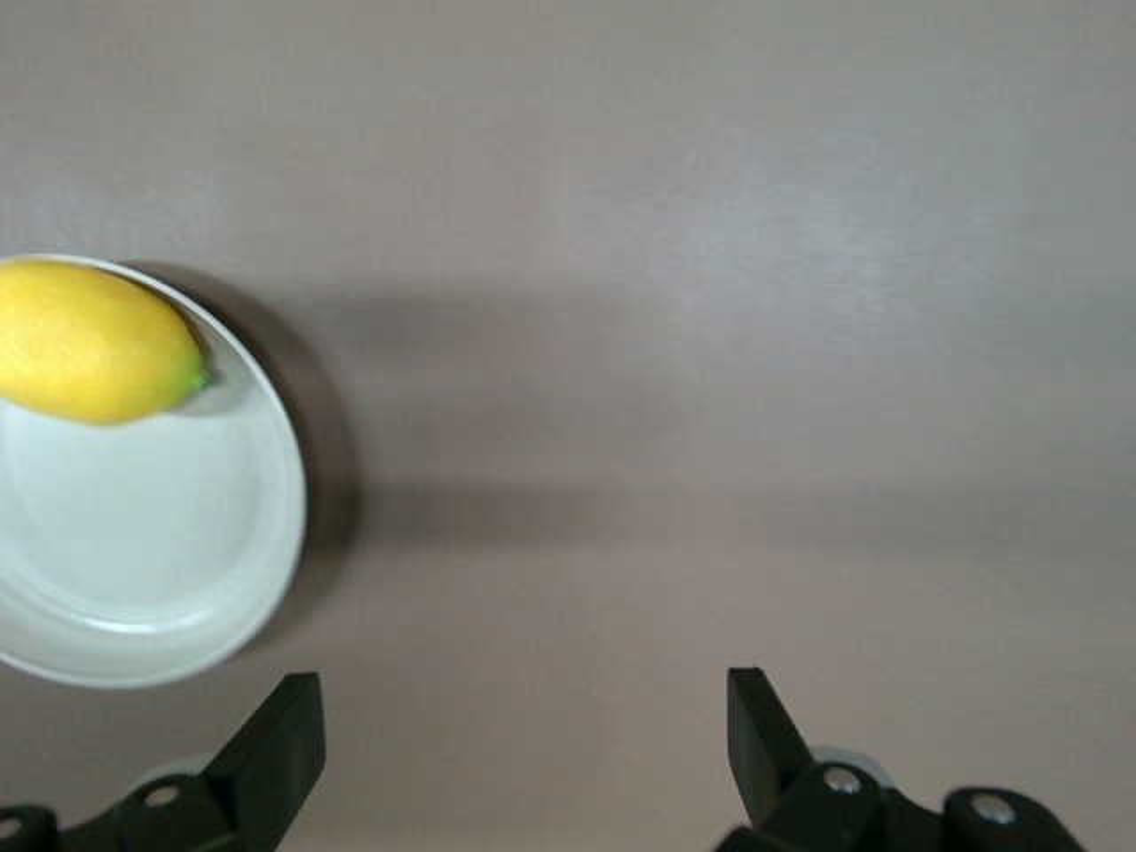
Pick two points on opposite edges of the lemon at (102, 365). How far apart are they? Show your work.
True size ≈ 6.3 cm
Opposite edges: (102, 272), (102, 425)
Size in pixels = 425 - 272 = 153 px
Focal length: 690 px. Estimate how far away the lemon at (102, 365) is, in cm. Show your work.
Depth = focal length · true size / size in pixels = 690 · 6.3 / 153 = 28.4 cm
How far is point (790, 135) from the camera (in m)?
0.298
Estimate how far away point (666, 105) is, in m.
0.297
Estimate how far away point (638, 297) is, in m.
0.315
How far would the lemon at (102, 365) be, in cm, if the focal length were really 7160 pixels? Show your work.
Depth = focal length · true size / size in pixels = 7160 · 6.3 / 153 = 294.8 cm
